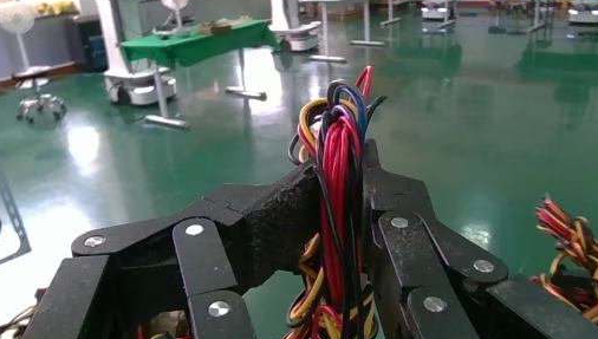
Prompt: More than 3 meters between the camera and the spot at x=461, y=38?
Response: yes

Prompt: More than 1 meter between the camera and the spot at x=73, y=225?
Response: yes

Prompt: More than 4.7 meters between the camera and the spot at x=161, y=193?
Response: no

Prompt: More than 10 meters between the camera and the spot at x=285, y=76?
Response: no

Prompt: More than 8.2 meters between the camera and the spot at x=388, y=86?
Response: no

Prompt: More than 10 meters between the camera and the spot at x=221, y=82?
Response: no

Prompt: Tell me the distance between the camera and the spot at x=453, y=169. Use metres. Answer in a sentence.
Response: Looking through the camera, the spot at x=453, y=169 is about 3.07 meters away.

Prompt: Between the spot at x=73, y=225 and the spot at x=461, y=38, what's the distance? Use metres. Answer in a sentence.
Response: Between the spot at x=73, y=225 and the spot at x=461, y=38, the distance is 5.06 meters.

